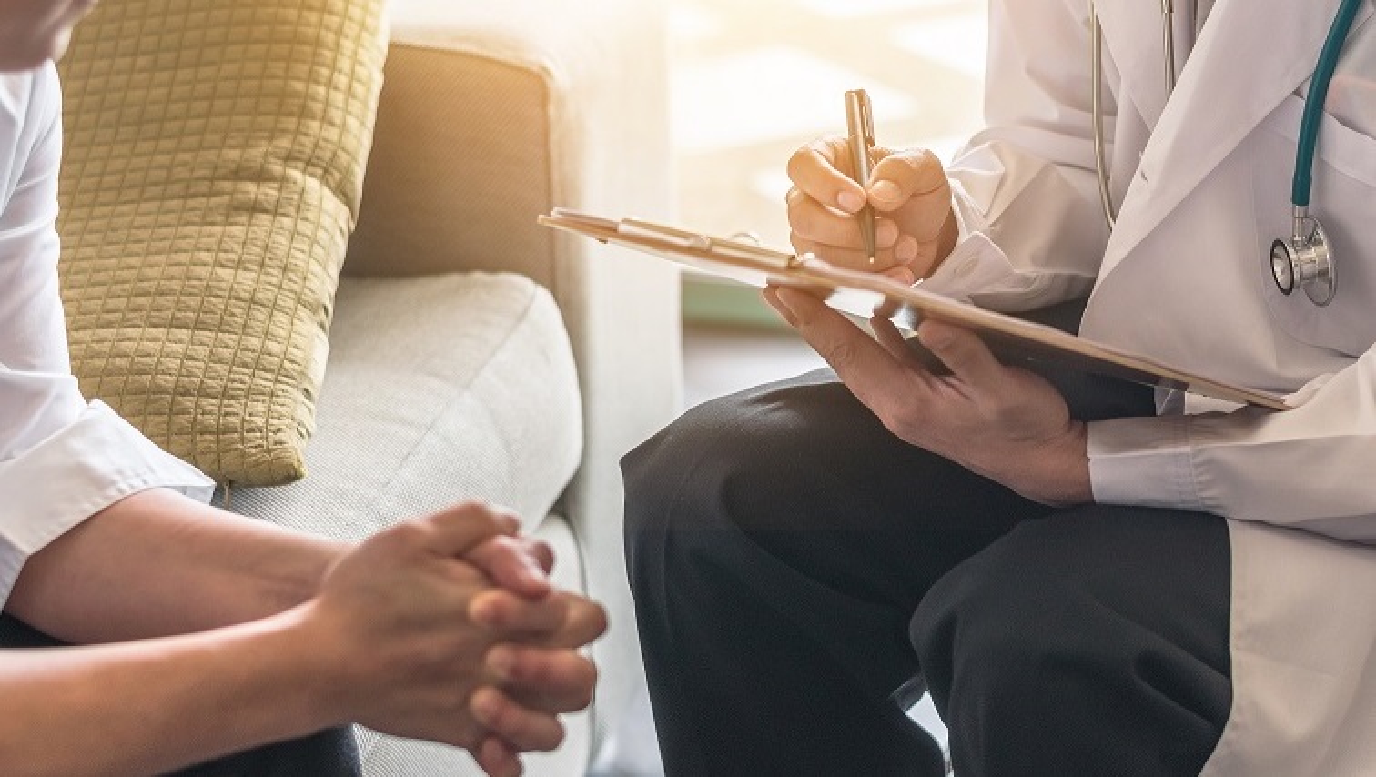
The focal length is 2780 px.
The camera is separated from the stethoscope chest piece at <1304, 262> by 46in.
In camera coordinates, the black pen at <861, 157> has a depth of 50in.
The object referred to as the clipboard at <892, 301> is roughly 12in long.
